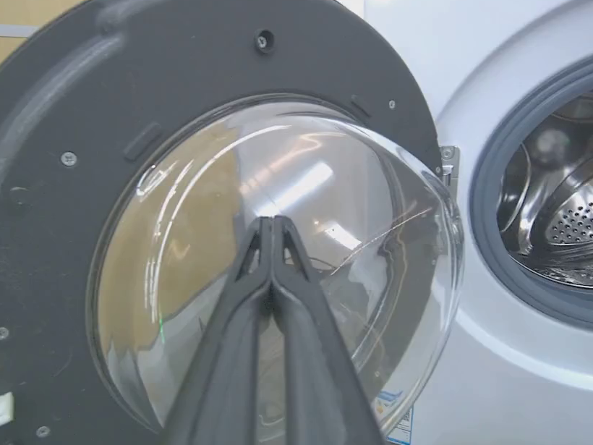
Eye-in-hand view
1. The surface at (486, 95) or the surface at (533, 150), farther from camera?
the surface at (533, 150)
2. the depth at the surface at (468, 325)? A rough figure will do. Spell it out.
five hundred four millimetres
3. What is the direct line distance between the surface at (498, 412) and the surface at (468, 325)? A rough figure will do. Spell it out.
one hundred fifty-one millimetres
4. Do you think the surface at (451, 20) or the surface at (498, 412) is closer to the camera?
the surface at (451, 20)
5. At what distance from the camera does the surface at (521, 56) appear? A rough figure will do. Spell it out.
three hundred eighty millimetres
